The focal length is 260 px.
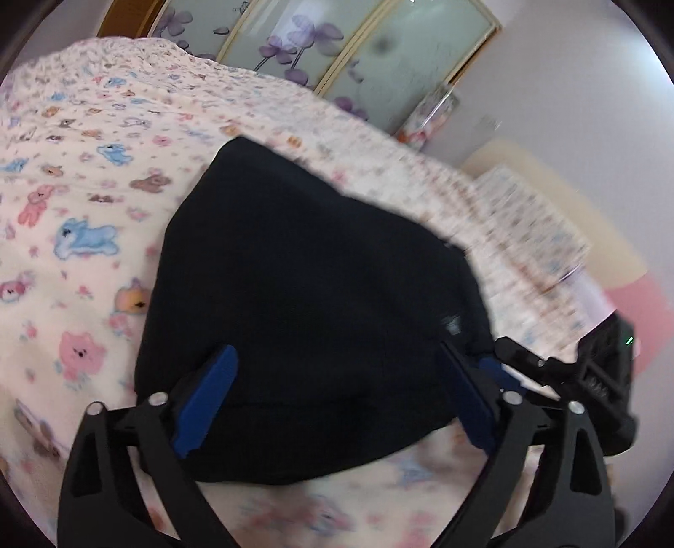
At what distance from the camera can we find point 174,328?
0.093 metres

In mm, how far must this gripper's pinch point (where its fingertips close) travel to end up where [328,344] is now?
4

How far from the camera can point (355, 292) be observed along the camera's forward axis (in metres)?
0.163

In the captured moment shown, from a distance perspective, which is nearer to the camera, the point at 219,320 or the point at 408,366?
the point at 219,320

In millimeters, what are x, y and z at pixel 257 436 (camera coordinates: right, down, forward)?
(-33, 68, 91)

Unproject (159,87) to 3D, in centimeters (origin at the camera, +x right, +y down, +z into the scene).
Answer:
(-31.8, -33.8, 28.8)

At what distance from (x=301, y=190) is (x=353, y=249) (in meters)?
0.057

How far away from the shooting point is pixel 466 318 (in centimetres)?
23.0

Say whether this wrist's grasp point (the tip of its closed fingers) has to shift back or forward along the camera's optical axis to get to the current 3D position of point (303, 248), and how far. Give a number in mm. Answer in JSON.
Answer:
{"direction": "forward", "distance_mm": 24}

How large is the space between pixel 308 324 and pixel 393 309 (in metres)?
0.070

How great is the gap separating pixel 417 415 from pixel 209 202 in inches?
7.14

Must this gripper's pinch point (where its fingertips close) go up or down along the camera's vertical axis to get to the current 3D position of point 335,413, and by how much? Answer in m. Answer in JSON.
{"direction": "down", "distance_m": 0.033}

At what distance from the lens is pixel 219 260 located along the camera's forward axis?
0.395 feet

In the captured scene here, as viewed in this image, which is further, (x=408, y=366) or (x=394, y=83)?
(x=394, y=83)

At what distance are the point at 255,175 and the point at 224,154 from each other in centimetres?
4.0

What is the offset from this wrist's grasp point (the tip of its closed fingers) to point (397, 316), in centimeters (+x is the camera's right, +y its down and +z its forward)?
(4.3, -0.7, 4.6)

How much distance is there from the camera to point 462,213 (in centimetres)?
83.5

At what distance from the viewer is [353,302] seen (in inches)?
6.19

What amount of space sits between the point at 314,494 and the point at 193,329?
100 mm

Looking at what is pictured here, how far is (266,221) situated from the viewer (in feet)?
0.484

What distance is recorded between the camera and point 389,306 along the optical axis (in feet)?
0.574

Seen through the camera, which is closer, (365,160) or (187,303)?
(187,303)

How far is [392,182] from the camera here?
0.588 metres

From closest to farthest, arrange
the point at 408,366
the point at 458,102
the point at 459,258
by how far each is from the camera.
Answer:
the point at 408,366, the point at 459,258, the point at 458,102

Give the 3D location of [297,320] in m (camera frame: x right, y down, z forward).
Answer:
(-0.020, 0.022, 0.129)

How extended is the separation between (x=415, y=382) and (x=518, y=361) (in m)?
0.079

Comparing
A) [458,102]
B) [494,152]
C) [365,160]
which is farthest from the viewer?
[458,102]
